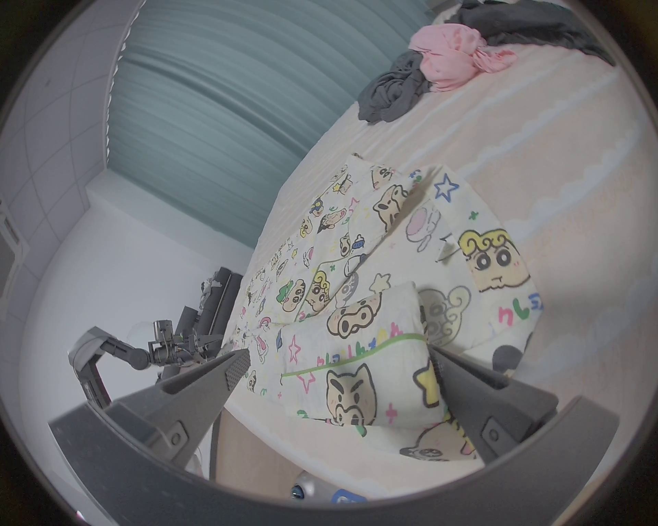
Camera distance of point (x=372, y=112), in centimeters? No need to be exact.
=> ~33 cm.
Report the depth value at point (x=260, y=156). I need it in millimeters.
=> ~1469 mm.
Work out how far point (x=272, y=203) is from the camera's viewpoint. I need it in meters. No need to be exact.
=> ~1.93 m.
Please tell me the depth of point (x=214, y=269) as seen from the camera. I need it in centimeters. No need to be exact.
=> ~210 cm.
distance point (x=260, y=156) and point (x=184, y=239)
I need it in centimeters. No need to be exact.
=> ~142 cm.
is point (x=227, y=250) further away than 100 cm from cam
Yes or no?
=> Yes.
